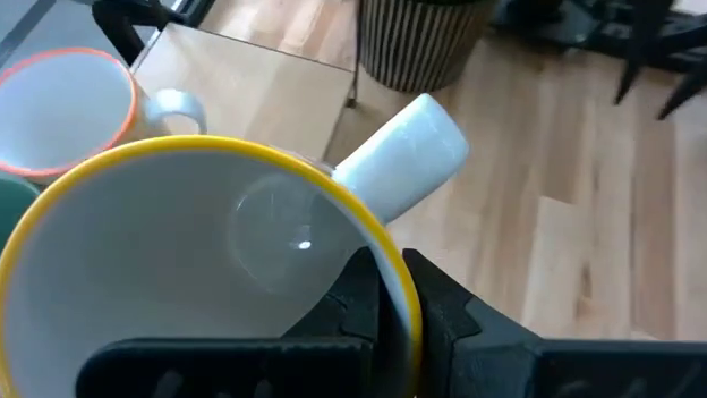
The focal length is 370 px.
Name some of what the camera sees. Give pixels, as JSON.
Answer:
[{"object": "white handle", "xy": [402, 155]}]

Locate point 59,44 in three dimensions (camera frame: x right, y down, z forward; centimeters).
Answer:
(-113.5, -59.5, 142.7)

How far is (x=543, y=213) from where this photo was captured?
35.2 cm

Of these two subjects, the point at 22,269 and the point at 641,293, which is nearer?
the point at 22,269

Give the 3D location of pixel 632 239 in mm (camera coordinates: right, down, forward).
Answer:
(268, 39, 344)

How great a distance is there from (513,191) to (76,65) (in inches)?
14.24

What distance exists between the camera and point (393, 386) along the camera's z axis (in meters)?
0.08

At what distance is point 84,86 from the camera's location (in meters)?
0.23

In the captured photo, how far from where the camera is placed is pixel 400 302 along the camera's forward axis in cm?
7.8

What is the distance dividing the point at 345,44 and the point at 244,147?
38.0 centimetres

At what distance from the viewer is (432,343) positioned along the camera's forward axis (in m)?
0.07

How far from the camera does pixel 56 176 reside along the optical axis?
19.5cm

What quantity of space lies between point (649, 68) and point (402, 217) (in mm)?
351

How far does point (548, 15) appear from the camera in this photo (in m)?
0.42

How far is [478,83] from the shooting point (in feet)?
1.33

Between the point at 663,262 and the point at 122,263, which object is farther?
the point at 663,262

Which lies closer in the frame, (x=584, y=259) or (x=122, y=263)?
(x=122, y=263)

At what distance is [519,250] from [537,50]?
0.810ft
